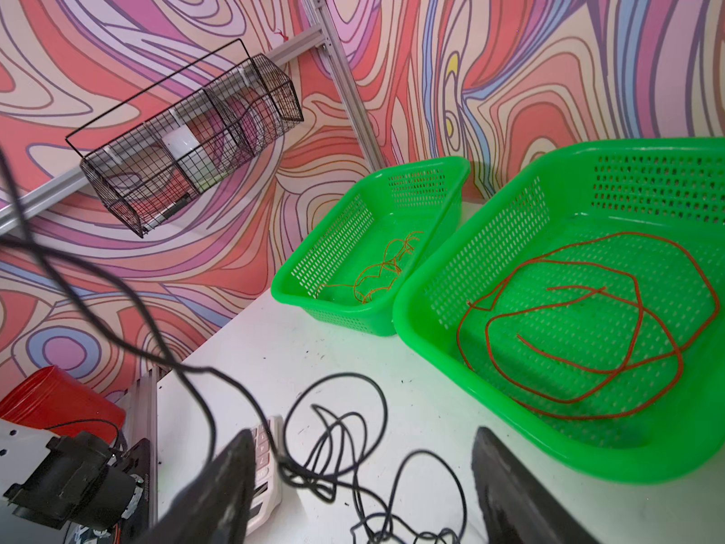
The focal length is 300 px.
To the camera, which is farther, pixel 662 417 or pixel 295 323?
pixel 295 323

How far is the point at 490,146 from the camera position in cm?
56.8

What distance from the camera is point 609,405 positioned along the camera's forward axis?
0.942ft

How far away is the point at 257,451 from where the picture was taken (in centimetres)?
39.7

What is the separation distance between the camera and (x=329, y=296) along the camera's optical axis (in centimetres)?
59.6

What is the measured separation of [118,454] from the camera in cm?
48.7

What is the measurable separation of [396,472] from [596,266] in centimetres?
34.0

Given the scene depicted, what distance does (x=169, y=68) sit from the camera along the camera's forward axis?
57.7 cm

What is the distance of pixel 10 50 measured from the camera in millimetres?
470

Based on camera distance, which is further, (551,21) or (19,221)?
(19,221)

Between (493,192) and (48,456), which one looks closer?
(48,456)

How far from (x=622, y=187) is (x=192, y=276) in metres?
0.809

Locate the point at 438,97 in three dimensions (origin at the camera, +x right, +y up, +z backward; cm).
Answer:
(14.9, 31.9, -59.5)

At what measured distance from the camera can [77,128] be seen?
50.7cm

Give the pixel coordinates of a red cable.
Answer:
(638, 324)

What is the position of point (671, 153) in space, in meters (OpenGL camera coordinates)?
(0.362, 0.129, -0.357)

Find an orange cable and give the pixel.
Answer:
(379, 278)

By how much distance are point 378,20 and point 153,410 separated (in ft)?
2.734

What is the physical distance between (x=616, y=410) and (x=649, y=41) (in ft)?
1.219

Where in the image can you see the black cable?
(341, 452)
